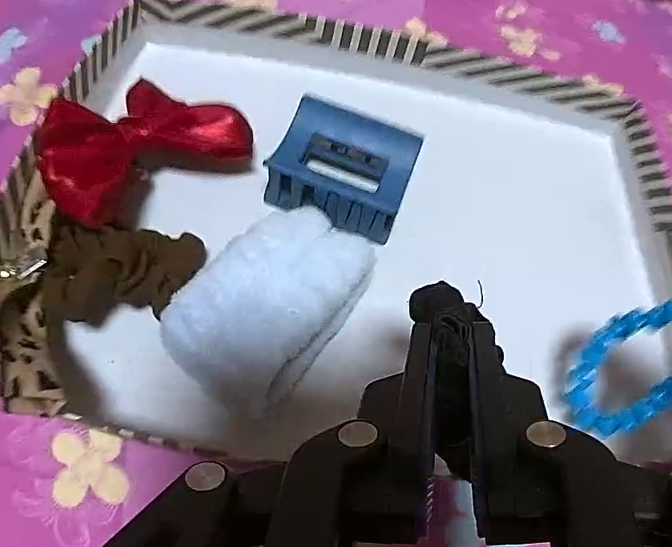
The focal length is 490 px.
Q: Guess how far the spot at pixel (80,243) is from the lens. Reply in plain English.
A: Estimated at 18.3 centimetres.
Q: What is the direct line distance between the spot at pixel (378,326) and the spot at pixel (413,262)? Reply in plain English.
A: Close to 3.8 centimetres.
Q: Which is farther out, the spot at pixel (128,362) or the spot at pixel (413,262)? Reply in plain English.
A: Probably the spot at pixel (413,262).
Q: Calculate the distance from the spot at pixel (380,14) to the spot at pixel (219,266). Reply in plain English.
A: Straight line: 23.8 centimetres.
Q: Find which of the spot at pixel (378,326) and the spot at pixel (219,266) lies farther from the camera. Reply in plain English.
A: The farther one is the spot at pixel (378,326).
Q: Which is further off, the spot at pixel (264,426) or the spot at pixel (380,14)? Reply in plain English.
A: The spot at pixel (380,14) is more distant.
